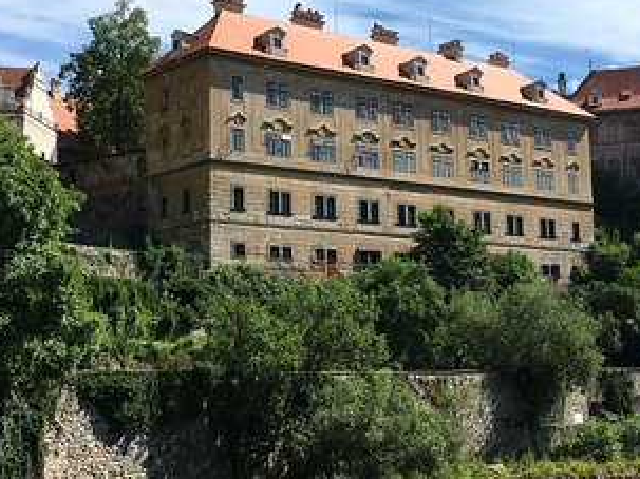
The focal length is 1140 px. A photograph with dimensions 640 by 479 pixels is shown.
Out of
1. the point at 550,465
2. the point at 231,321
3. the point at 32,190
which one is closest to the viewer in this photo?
the point at 32,190

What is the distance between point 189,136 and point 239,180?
3884 millimetres

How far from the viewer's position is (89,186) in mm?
68901

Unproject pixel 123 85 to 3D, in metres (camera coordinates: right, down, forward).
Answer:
(-12.40, -9.72, 71.64)

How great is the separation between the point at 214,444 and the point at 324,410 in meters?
4.28

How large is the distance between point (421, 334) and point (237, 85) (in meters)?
17.4

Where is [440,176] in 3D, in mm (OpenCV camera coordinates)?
(7445, -3927, 70821)

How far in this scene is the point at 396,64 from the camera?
235ft

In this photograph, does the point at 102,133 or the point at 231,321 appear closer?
the point at 231,321

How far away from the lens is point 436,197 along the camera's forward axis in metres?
70.4

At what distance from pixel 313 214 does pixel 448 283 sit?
865 centimetres

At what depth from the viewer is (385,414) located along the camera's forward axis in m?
43.0

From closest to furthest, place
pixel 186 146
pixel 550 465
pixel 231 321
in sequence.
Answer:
pixel 231 321, pixel 550 465, pixel 186 146

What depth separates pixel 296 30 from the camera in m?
69.4

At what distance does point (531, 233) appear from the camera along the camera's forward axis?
74.7 m

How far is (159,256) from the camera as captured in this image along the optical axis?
188ft

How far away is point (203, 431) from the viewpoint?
138ft

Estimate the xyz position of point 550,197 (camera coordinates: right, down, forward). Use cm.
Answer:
(1530, -281, 7618)

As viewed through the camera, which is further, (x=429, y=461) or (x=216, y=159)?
(x=216, y=159)

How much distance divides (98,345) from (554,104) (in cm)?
5076

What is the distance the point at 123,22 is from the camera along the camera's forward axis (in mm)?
74769

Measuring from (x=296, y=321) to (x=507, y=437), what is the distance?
50.1 ft

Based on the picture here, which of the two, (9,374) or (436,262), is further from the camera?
(436,262)
